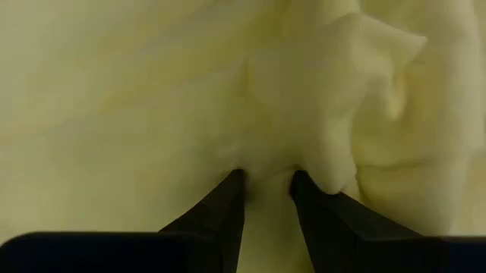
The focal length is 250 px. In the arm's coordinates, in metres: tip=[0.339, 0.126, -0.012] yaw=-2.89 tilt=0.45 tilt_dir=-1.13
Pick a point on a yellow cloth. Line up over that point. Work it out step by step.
Yellow cloth: at (267, 164)
Spot straight below the gripper: (267, 179)
Offset right in the image ≈ 0.001 m
Offset up in the image ≈ 0.006 m
Image right, in the arm's axes = (cos(yaw), sin(yaw)) = (cos(-2.89), sin(-2.89)) = (-0.969, -0.249)
Image up, in the arm's axes = (-sin(yaw), cos(yaw)) = (0.249, -0.969)
Move = offset right × image right + offset up × image up = 0.001 × (-0.969, -0.249) + 0.006 × (0.249, -0.969) = (0.001, -0.006) m
Target = tip + move = (0.339, 0.126) + (0.001, -0.006) = (0.340, 0.120) m
Length of the move = √(0.001² + (-0.006)²) = 0.006 m
Already lined up (within 0.02 m)? 0.006 < 0.02, so yes
